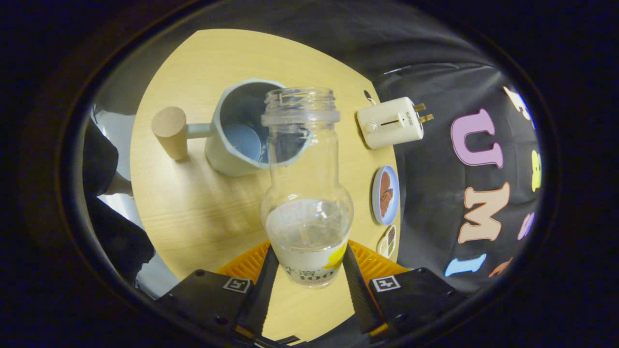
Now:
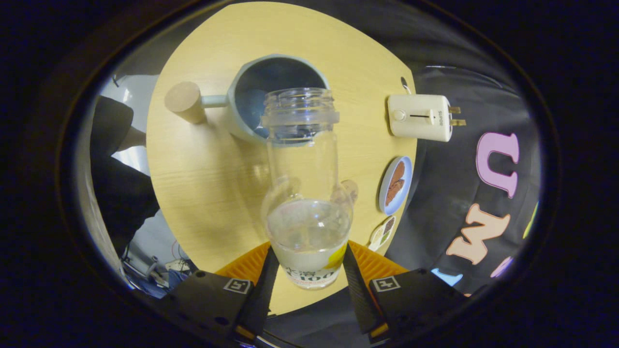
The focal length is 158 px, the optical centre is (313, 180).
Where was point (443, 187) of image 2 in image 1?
[431, 185]
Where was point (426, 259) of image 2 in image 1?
[440, 254]
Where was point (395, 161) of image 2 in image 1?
[379, 173]
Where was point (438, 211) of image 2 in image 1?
[434, 209]
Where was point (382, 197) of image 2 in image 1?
[376, 210]
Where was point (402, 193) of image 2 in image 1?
[394, 202]
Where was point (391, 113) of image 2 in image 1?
[363, 128]
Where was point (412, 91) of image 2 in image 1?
[377, 101]
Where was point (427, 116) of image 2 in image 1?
[397, 120]
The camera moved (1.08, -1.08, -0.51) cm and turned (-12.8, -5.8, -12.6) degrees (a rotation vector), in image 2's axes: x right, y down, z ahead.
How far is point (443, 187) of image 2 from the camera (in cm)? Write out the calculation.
In image 1: (431, 185)
Lens distortion: too large to triangulate
Estimated depth ≈ 59.7 cm
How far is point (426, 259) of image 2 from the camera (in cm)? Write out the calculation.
In image 1: (440, 254)
Lens distortion: too large to triangulate
Estimated depth ≈ 61.3 cm
